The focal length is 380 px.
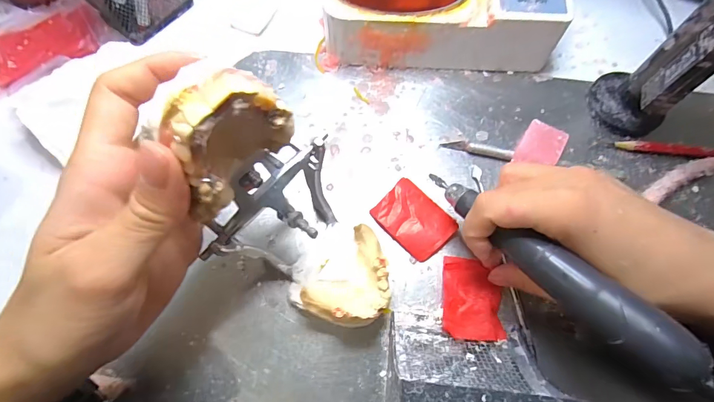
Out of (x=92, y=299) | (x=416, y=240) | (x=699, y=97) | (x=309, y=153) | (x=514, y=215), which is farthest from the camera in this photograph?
(x=699, y=97)

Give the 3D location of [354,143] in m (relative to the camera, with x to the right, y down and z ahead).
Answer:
(-0.002, -0.046, 0.305)

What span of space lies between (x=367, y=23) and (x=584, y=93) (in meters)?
0.194

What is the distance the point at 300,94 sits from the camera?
0.323m

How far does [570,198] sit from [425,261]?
0.108 metres

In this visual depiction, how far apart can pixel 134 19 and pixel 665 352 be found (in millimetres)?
432

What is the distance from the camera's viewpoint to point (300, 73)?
333 mm

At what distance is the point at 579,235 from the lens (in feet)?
0.627

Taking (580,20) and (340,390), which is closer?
(340,390)

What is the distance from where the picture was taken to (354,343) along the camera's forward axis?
0.253m

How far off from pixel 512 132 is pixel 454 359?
186mm

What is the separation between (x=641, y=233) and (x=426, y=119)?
0.173 meters

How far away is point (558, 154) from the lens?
294 millimetres

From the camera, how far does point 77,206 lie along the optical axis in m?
0.144

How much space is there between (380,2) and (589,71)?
19.5 centimetres

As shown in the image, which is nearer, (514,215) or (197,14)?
(514,215)

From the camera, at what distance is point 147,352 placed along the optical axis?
247 millimetres

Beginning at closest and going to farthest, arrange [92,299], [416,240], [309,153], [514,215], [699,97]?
[92,299], [514,215], [309,153], [416,240], [699,97]

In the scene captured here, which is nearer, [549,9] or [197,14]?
[549,9]

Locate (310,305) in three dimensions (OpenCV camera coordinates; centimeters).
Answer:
(-2.8, 6.3, 23.2)

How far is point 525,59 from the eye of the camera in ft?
1.046

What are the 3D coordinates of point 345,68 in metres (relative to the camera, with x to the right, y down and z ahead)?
(-0.010, -0.116, 0.334)

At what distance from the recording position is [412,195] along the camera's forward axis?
28.3 cm
